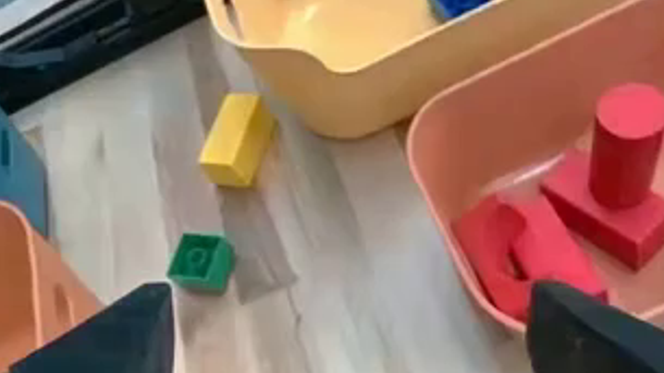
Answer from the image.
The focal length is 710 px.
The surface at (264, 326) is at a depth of 429 mm.
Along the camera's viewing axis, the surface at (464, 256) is 346 mm out.
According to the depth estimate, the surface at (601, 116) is 321 mm from the camera.
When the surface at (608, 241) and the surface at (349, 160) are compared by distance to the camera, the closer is the surface at (608, 241).
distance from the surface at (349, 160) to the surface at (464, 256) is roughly 149 mm
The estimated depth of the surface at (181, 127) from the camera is 550 mm.
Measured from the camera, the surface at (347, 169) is 472 mm away.
